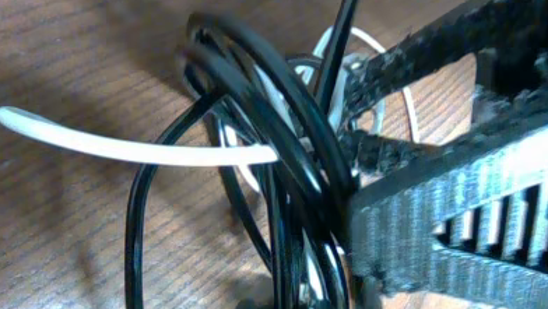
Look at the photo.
Seen from the camera, the point at [161, 288] lies at a depth of 6 inches.
The distance of the point at [407, 67] from the point at [463, 308] is about 7 inches.
The distance from the camera to the point at [407, 67] comes out to 5 inches.
The distance from the point at [161, 288] to the point at [524, 158] is 5 inches.
Of the point at [171, 241] and the point at [524, 158], nearest the camera position is the point at [524, 158].
The estimated depth of the point at [463, 308] from the camera is 10 inches.
